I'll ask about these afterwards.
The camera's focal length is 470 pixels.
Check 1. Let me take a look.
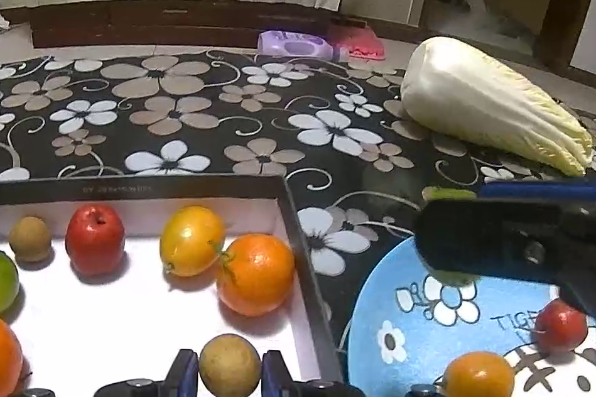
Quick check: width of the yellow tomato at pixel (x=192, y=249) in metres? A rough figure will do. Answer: 0.03
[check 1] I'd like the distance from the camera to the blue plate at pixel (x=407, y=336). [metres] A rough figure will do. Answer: 0.22
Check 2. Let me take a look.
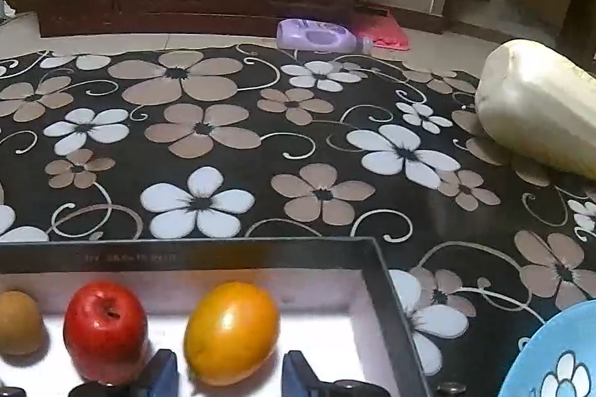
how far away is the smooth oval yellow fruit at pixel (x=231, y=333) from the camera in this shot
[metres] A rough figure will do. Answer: 0.15
